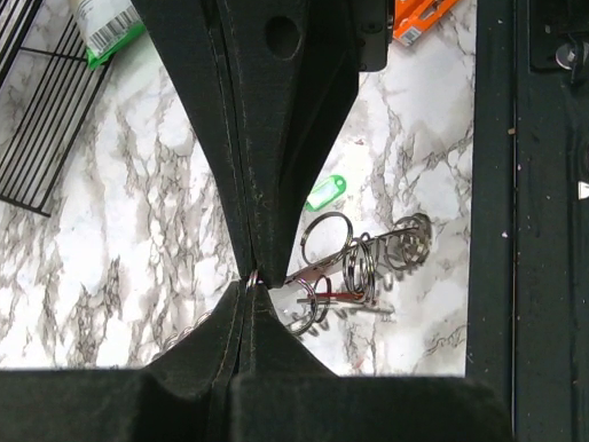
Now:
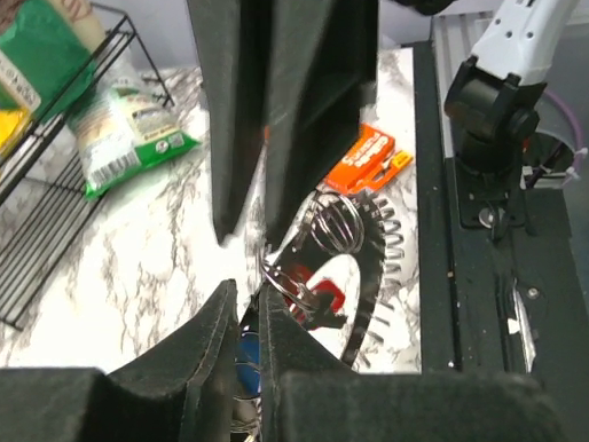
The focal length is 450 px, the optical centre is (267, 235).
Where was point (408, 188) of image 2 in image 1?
[465, 24]
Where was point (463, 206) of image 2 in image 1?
[535, 43]
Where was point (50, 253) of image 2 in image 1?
[64, 132]
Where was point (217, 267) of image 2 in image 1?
hidden
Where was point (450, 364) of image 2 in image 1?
[504, 235]
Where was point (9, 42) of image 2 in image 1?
out of view
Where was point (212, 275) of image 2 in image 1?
hidden
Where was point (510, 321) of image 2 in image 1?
[581, 184]
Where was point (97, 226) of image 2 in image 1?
[108, 98]
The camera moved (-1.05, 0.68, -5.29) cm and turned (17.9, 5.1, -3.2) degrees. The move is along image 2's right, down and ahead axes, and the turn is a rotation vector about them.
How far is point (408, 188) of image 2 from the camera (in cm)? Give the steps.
In image 1: (465, 24)
Lens distortion: small
With the camera's turn undone = (465, 24) rotated by (-17.9, -5.1, 3.2) degrees = (411, 191)
Shift in x = 411 − 408 = 3 px, too small to triangulate
Depth by eye ≈ 57.1 cm
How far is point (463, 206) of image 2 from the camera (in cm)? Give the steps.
In image 1: (535, 43)
Lens distortion: small
With the camera's turn undone = (535, 43) rotated by (-17.9, -5.1, 3.2) degrees = (472, 211)
Shift in x = 472 − 463 = 9 px, too small to triangulate
Depth by eye ≈ 53.4 cm
